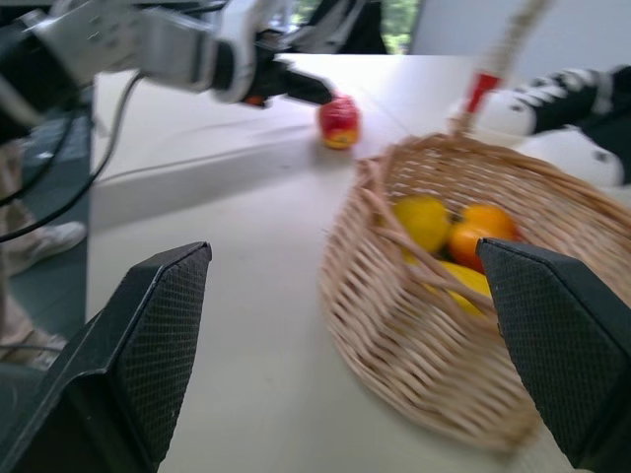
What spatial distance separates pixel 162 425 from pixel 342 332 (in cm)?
18.7

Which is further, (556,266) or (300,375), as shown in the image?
(300,375)

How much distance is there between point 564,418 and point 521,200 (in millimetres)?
281

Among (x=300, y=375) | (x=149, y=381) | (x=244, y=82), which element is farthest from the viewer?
(x=244, y=82)

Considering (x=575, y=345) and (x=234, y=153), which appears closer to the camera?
(x=575, y=345)

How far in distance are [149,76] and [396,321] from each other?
27.0 centimetres

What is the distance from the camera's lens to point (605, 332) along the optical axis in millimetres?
61

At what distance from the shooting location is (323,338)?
271 mm

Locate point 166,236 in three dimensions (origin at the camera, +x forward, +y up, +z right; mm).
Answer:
(331, 0, -123)

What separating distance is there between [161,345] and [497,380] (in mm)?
173

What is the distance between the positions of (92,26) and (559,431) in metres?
0.33

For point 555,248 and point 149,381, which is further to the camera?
point 555,248

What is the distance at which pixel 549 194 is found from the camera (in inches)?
11.52

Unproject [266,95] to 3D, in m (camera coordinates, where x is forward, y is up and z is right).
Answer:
(0.377, 0.137, -0.043)

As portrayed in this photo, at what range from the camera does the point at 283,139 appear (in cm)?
47.7

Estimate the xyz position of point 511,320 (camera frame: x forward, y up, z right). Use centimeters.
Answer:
(8.8, -2.0, 4.6)

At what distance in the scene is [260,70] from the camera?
35.1 cm

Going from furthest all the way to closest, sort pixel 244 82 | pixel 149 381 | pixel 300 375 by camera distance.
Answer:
pixel 244 82, pixel 300 375, pixel 149 381

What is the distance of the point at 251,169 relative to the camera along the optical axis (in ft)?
1.38

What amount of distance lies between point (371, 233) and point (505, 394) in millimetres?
104

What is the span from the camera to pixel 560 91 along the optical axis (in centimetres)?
50.0

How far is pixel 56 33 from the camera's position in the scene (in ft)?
0.83

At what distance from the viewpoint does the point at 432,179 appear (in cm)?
32.3
